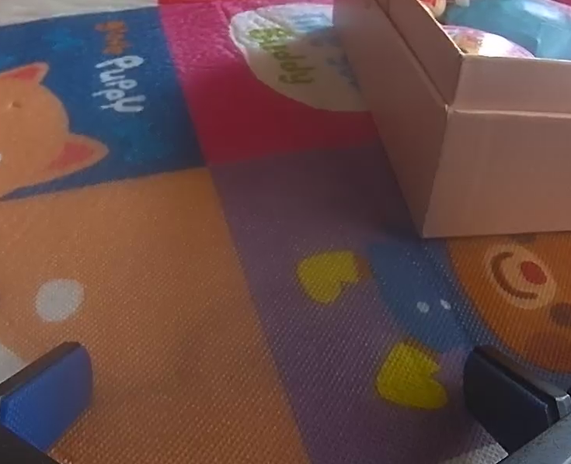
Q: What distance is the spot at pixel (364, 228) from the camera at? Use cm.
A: 19.9 centimetres
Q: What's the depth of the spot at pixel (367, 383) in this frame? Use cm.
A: 15.2 centimetres
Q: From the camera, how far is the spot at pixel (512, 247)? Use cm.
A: 19.3 centimetres
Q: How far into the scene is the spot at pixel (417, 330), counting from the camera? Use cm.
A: 16.6 centimetres
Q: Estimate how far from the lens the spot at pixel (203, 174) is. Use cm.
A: 22.1 centimetres
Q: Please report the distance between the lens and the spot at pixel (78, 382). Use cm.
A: 13.2 centimetres
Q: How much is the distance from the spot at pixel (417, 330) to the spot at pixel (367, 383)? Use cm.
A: 2.5 centimetres
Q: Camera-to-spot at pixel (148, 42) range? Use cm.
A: 31.7 centimetres
